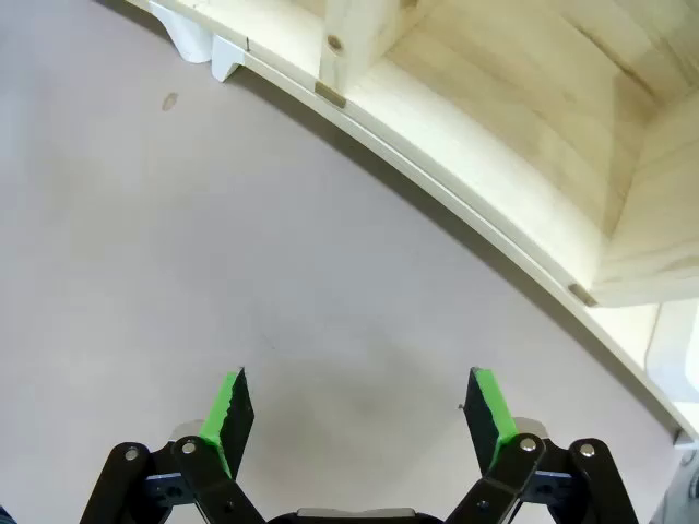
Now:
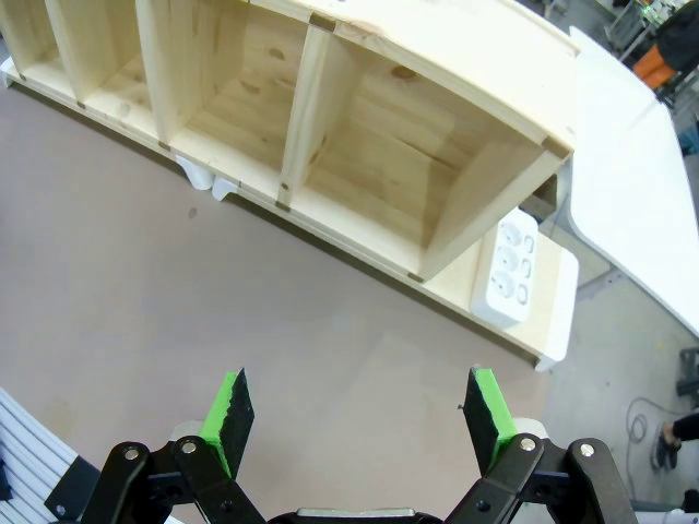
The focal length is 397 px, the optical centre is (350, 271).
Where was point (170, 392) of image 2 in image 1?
[87, 425]
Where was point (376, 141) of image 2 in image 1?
[529, 13]
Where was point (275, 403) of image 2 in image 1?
[262, 482]
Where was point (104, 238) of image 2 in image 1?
[30, 142]
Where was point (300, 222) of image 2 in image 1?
[365, 133]
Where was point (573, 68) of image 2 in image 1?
out of view
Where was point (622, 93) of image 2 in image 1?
out of view
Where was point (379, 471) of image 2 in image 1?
out of view
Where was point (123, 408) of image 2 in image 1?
[24, 432]
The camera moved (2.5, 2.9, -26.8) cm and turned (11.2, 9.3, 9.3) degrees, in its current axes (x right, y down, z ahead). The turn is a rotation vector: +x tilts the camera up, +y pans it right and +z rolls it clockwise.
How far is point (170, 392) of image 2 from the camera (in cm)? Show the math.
Same point in image 1: (87, 425)
Lens distortion: too large to triangulate
Depth by eye ≈ 42.8 cm
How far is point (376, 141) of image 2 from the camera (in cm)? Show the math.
Same point in image 1: (529, 13)
Lens distortion: too large to triangulate
Depth by eye ≈ 54.8 cm
